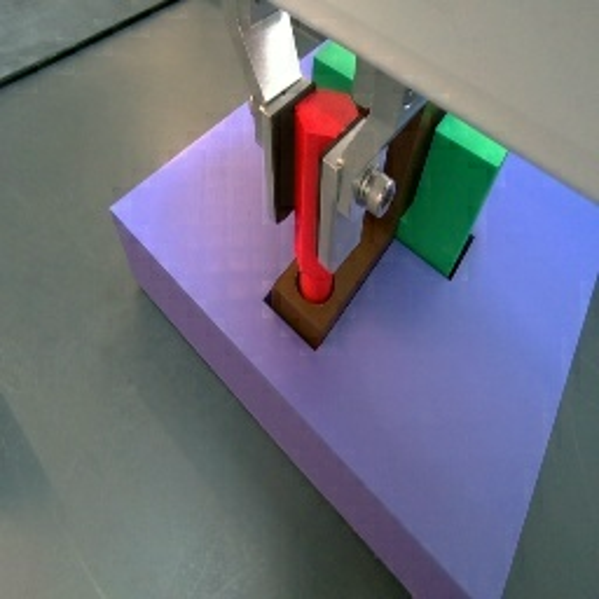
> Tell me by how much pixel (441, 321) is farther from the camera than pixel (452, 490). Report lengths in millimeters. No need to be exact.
37
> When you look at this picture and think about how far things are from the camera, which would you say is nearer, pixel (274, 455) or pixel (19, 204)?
pixel (274, 455)
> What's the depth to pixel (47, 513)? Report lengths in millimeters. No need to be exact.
183
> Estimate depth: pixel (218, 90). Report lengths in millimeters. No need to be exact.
358
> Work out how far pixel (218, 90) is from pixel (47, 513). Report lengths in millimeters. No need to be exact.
298
